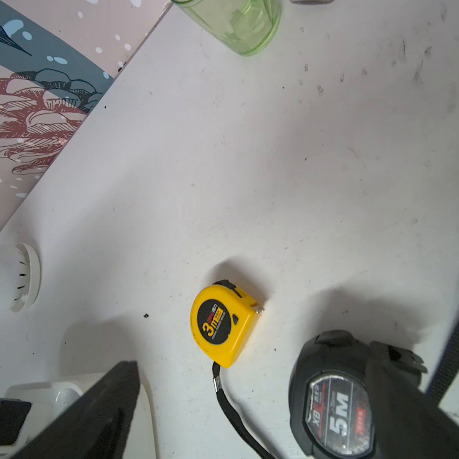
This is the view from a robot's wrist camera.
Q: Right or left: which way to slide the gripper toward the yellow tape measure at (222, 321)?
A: Left
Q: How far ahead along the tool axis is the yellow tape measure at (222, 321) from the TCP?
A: 3.8 inches
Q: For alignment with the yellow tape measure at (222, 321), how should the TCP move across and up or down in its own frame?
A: 1.0 inches left and 2.9 inches down
